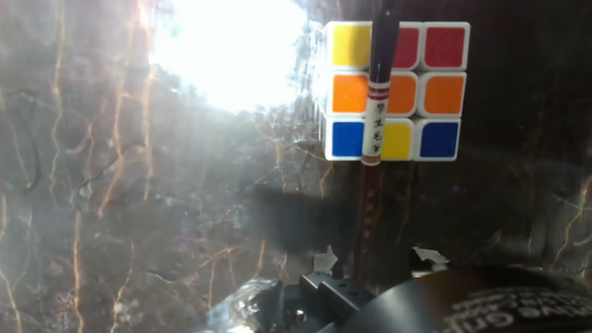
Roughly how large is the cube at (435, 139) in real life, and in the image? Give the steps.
Physical size ≈ 1.7 cm
Opposite edges: (415, 139), (458, 140)
Apparent size = √((458 − 415)² + (140 − 139)²) = 43 px
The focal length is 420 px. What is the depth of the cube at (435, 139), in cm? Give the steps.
Depth = focal length × physical size ÷ apparent size = 420 × 1.7 ÷ 43 = 16.6 cm
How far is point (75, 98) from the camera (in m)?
0.219
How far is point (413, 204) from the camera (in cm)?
24.0
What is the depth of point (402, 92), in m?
0.167
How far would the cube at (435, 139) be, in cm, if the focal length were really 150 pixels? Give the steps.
Depth = focal length × physical size ÷ apparent size = 150 × 1.7 ÷ 43 = 5.9 cm
